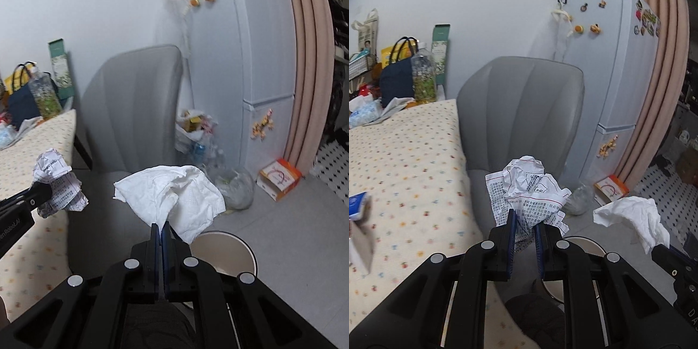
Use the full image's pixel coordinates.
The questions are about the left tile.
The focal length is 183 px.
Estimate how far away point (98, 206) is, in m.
0.635
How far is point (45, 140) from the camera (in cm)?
45.2
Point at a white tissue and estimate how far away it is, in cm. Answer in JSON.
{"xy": [175, 196], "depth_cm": 13.8}
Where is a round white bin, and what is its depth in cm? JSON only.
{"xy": [226, 257], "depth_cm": 56.9}
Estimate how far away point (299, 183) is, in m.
1.020
